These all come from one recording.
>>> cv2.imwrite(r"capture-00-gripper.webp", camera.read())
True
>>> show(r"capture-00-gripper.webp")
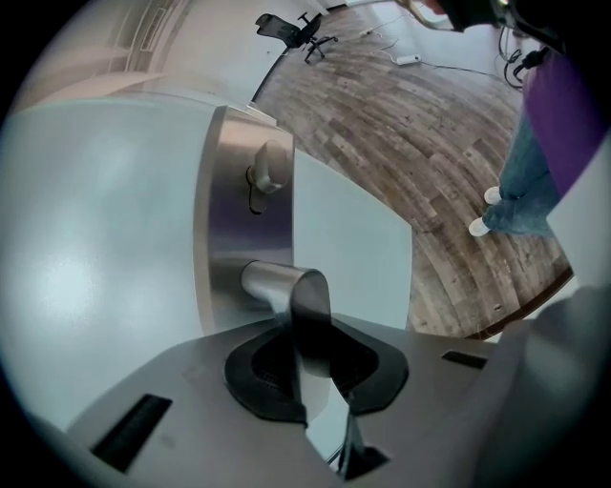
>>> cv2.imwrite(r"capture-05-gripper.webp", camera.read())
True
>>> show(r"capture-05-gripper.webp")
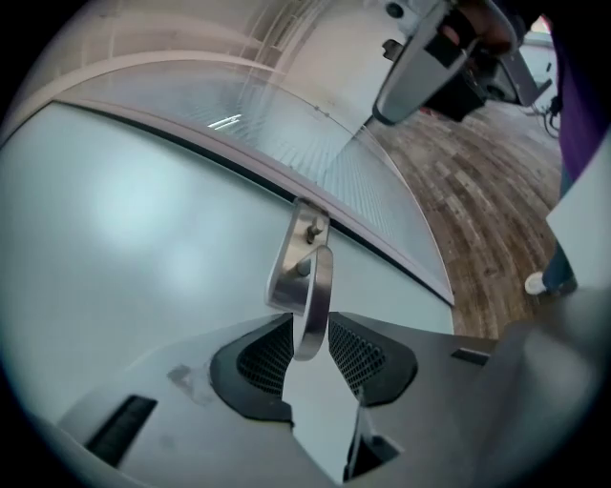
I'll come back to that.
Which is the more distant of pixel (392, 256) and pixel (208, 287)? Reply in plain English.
Looks like pixel (392, 256).

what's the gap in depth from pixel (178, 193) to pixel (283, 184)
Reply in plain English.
0.08m behind.

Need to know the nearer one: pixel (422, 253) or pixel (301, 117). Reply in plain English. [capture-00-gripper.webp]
Pixel (422, 253) is nearer.

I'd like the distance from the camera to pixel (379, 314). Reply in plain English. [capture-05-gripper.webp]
Somewhere near 0.28m.

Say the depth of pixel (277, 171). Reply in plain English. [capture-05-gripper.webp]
It's about 0.25m away.

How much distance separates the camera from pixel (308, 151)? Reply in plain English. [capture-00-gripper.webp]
The camera is 1.42m from pixel (308, 151).

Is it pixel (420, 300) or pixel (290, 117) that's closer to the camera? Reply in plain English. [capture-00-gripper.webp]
Pixel (420, 300), it seems.

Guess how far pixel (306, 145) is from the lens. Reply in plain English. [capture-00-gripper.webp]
I'd estimate 1.45m.

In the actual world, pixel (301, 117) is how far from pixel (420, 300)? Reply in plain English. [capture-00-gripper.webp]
Straight line: 2.26m.

